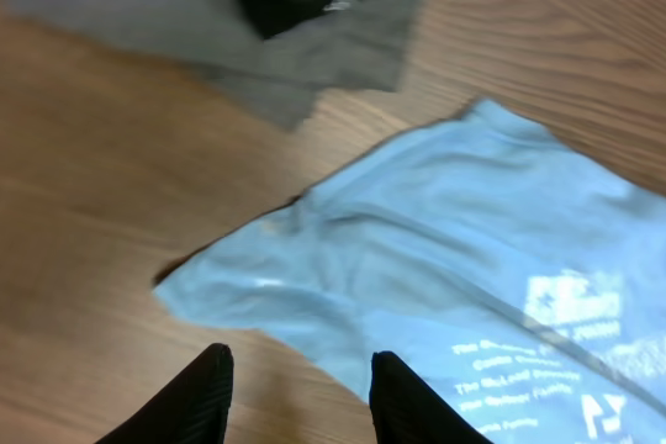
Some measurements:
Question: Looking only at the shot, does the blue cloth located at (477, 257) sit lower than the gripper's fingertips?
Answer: no

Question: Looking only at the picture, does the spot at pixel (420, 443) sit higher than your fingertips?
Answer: no

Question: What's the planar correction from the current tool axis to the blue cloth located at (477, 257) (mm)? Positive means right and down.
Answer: (149, 105)

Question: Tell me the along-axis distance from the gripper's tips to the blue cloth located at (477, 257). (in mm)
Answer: 226

